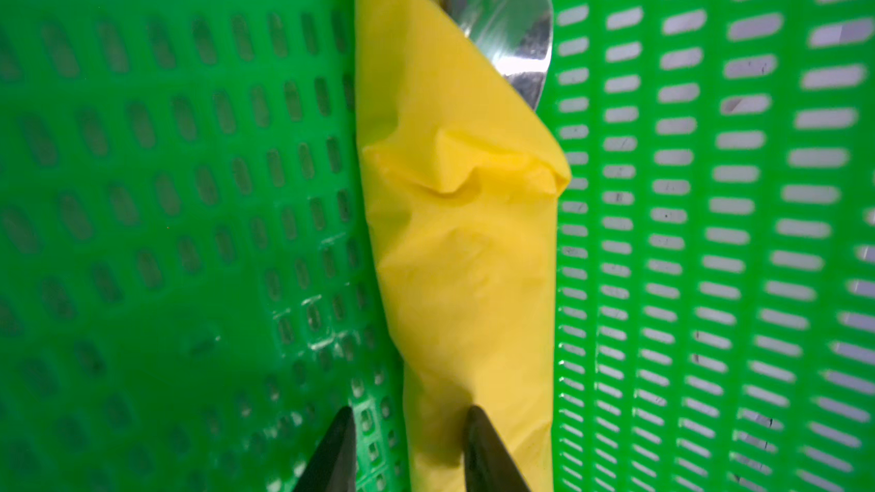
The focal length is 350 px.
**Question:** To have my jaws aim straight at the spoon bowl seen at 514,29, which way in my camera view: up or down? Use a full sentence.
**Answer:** In the wrist camera image, pointing straight at the spoon bowl seen at 514,29 requires the gripper to move up.

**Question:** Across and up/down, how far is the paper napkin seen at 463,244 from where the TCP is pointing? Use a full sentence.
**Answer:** The sideways and vertical offset from the gripper's axis to the paper napkin seen at 463,244 is 1.3 centimetres right and 4.4 centimetres up.

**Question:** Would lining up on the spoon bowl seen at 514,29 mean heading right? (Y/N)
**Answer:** Y

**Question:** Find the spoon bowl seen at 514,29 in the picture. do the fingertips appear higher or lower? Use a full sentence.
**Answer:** In the picture, the fingertips appear lower than the spoon bowl seen at 514,29.

